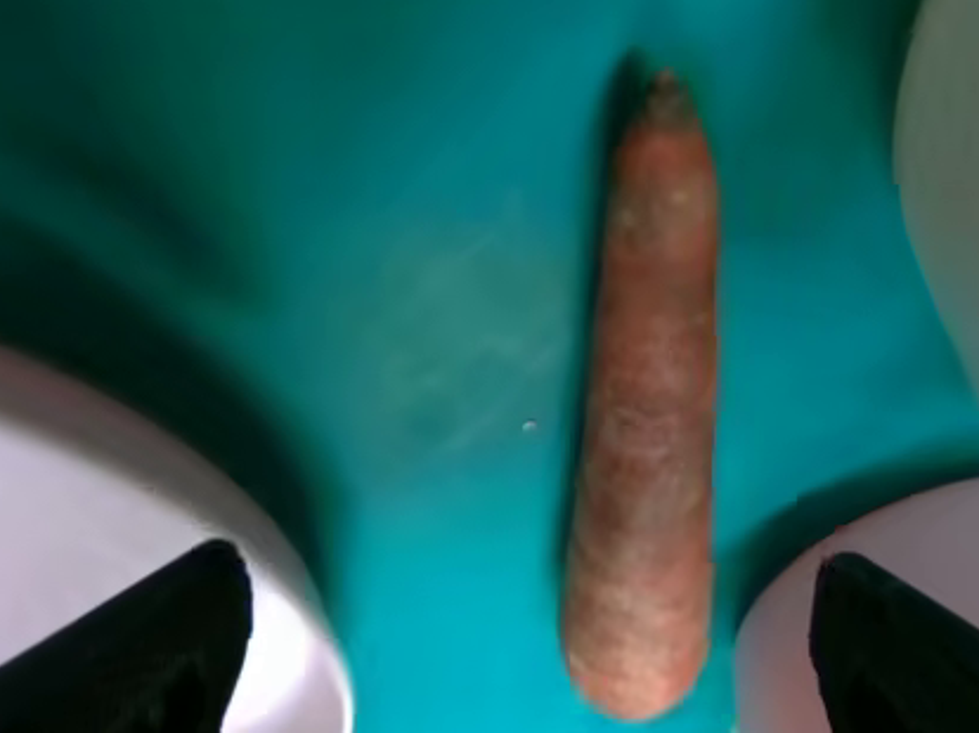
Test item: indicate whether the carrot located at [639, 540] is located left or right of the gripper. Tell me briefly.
Looks like right.

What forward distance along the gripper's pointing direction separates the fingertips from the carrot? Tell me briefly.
Around 0.022 m forward.

